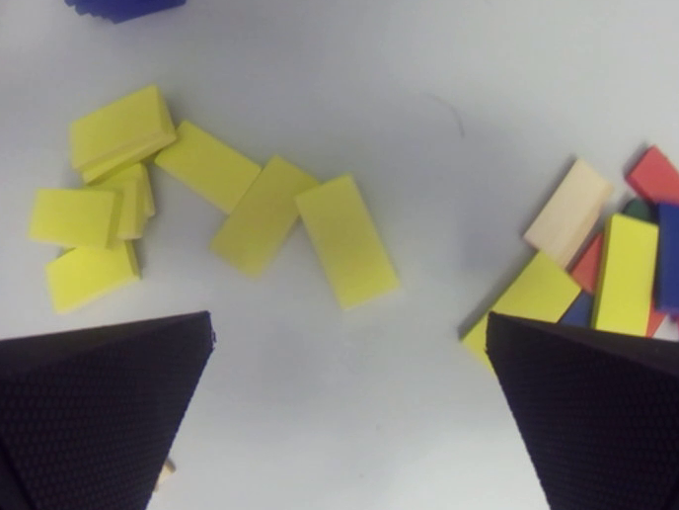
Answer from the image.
Q1. Which way along the image's horizontal axis does the beige brick located at 569,212 need to go to meet the lone yellow brick located at 344,241? Reply with left or right.
A1. left

Q2. The gripper's maximum opening is 0.9 cm. Is the lone yellow brick located at 344,241 too wide to go between the fingers? Answer yes or no.
A2. yes

